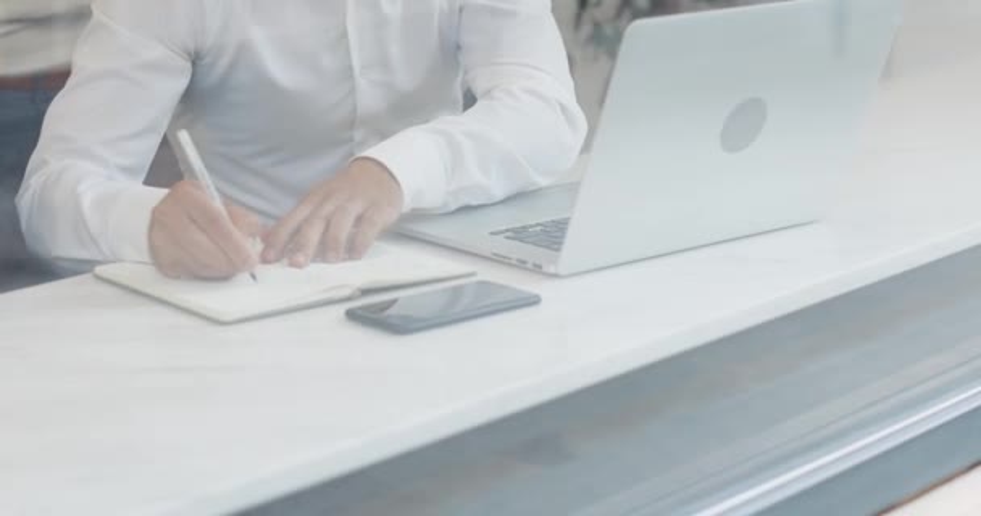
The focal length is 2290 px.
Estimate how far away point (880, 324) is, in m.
1.832
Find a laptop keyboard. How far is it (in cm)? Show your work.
Location: (538, 234)
Edges: (491, 234), (567, 231)
Size in pixels = √((567 - 491)² + (234 - 231)²) = 76 px
Real size ≈ 6.0 cm
Depth = focal length · real size / size in pixels = 2290 · 6.0 / 76 = 180.8 cm
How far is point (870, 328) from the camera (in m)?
1.823
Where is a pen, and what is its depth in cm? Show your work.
Location: (199, 173)
Edges: (178, 131), (257, 281)
Size in pixels = √((257 - 178)² + (281 - 131)²) = 170 px
Real size ≈ 12.7 cm
Depth = focal length · real size / size in pixels = 2290 · 12.7 / 170 = 171.1 cm
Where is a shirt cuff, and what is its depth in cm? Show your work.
Location: (413, 168)
Edges: (391, 137), (441, 205)
Size in pixels = √((441 - 391)² + (205 - 137)²) = 84 px
Real size ≈ 7.0 cm
Depth = focal length · real size / size in pixels = 2290 · 7.0 / 84 = 190.8 cm
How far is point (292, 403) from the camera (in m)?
1.426
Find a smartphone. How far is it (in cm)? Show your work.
Location: (442, 307)
Edges: (349, 318), (536, 294)
Size in pixels = √((536 - 349)² + (318 - 294)²) = 189 px
Real size ≈ 13.3 cm
Depth = focal length · real size / size in pixels = 2290 · 13.3 / 189 = 161.1 cm
